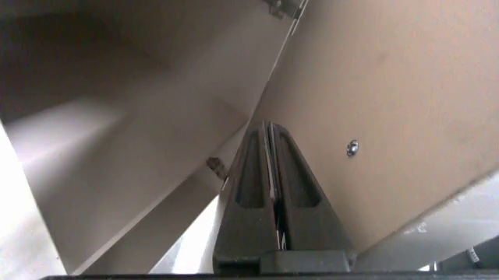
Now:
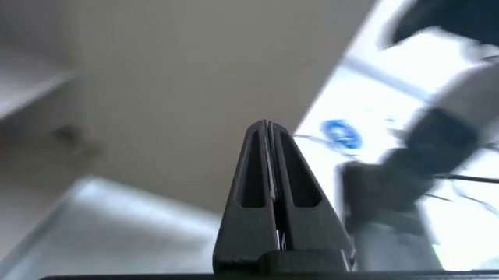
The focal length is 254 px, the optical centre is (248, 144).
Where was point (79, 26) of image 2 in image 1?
[263, 84]
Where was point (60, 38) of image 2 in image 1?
[243, 90]
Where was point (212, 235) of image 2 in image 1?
hidden
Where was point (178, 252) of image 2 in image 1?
out of view
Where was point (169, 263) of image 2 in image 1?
out of view
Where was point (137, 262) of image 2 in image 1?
out of view
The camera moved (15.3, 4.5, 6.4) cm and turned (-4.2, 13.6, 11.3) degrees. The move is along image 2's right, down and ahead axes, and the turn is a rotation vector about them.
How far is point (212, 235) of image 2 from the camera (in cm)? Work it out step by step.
In image 1: hidden, so can't triangulate
Depth by eye ~ 77.2 cm
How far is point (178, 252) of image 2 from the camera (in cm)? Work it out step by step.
In image 1: out of view, so can't triangulate
Depth by eye ~ 69.2 cm
